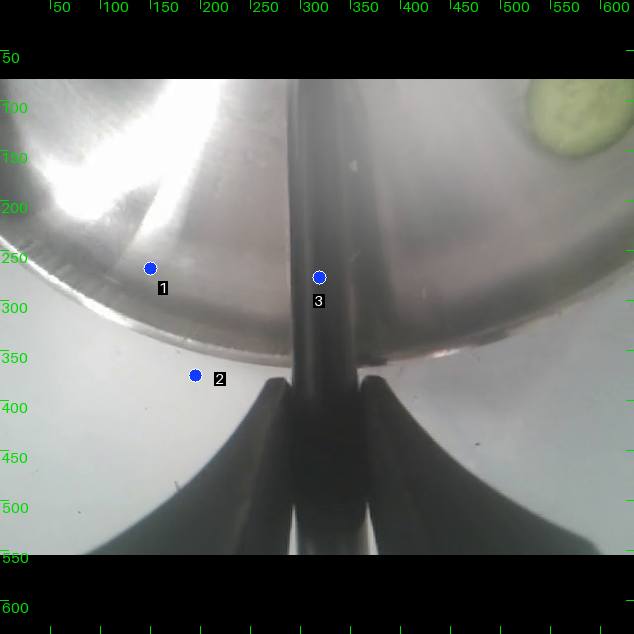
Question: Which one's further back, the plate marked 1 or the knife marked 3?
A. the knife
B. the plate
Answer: B

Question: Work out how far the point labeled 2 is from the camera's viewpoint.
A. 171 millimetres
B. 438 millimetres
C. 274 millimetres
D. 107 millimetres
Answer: A

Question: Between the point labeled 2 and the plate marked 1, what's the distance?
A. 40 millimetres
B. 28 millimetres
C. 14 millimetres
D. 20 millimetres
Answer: A

